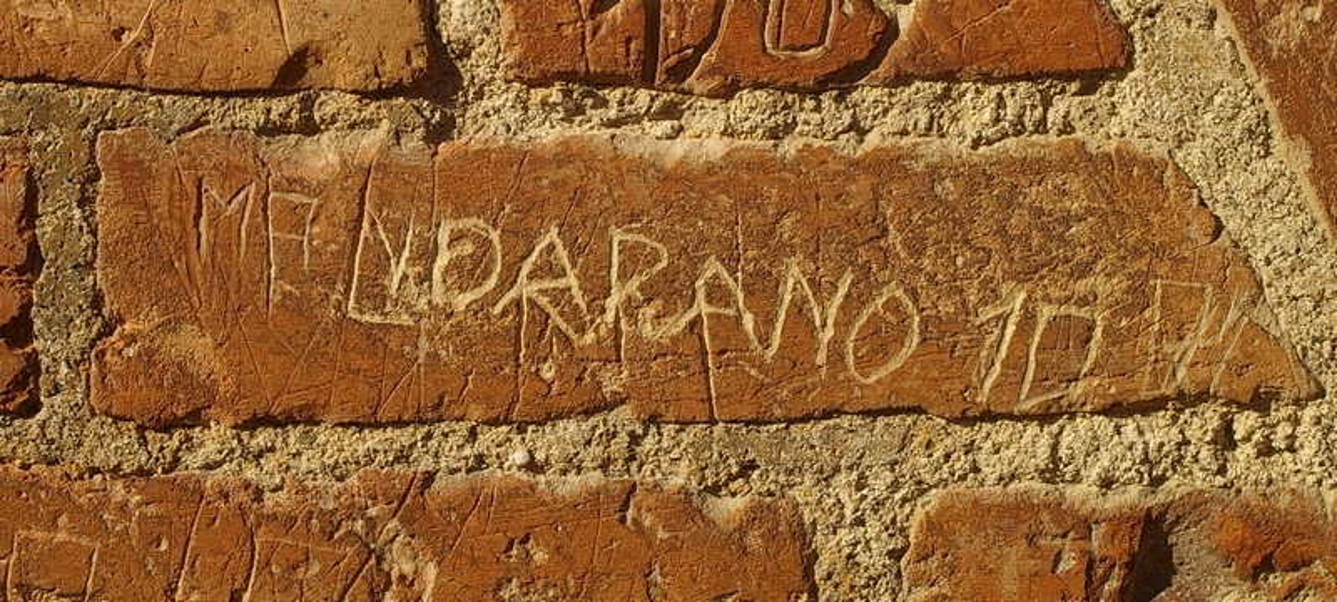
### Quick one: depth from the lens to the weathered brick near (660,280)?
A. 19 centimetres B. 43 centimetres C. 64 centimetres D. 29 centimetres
B.

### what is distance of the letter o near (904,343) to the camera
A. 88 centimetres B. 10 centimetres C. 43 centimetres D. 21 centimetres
C.

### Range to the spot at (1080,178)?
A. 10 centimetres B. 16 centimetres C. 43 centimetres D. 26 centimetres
C.

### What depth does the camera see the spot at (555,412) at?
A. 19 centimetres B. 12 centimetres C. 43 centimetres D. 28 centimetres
C.

